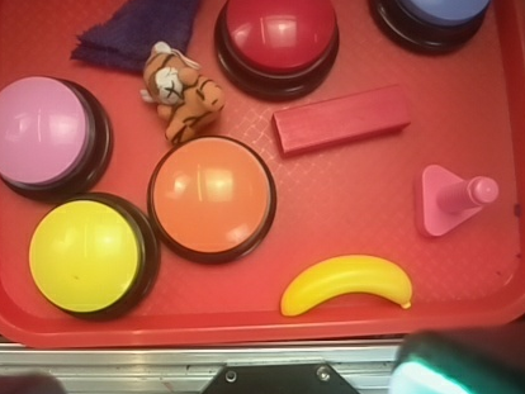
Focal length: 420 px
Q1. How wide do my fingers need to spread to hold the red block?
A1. 32mm

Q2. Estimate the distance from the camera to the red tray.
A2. 294mm

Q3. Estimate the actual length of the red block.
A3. 92mm

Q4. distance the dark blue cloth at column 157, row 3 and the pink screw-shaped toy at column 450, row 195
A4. 233mm

